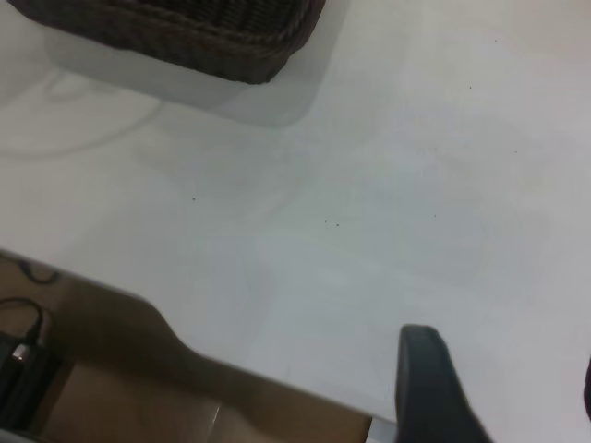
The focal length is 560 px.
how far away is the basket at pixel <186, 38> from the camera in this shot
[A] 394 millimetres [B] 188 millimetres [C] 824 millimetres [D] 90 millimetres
A

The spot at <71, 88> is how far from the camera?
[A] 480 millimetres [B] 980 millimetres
A

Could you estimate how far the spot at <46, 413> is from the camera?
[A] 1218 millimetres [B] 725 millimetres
A

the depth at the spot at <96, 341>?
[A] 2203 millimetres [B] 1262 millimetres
B

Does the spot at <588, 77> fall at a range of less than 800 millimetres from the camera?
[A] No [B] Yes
B

